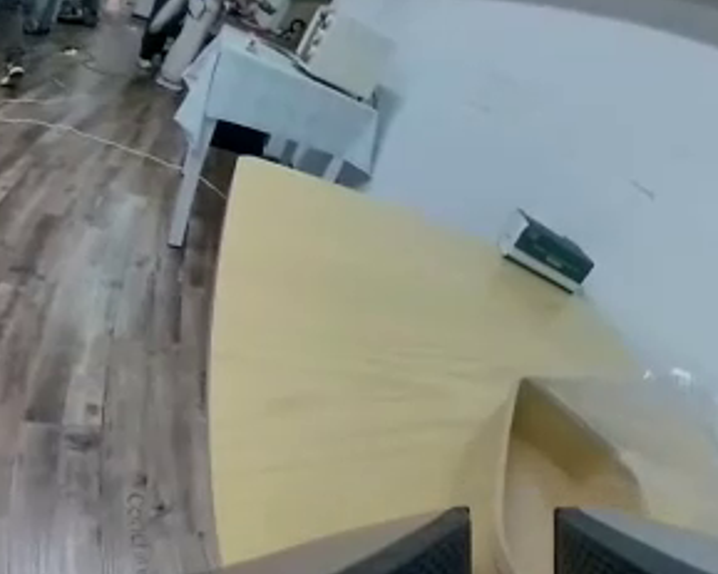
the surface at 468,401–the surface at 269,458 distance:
147 mm
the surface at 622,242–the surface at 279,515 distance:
698 mm
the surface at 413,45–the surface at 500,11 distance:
532 mm
